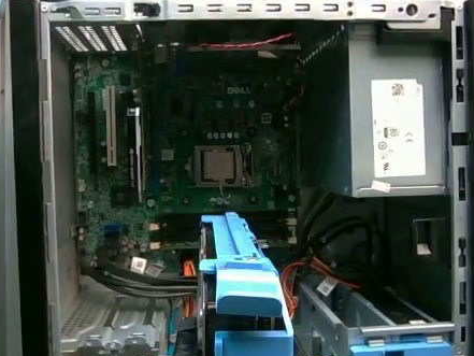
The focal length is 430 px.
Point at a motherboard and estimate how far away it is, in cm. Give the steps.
Pixel: (185, 136)
Edge pixels: (75, 158), (296, 158)
Apparent span = 296 − 75 = 221 px
Real span ≈ 24.4 cm
Depth = focal length × real span ÷ apparent span = 430 × 24.4 ÷ 221 = 47.5 cm
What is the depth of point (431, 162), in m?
0.342
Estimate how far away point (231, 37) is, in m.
0.336
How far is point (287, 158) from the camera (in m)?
0.479
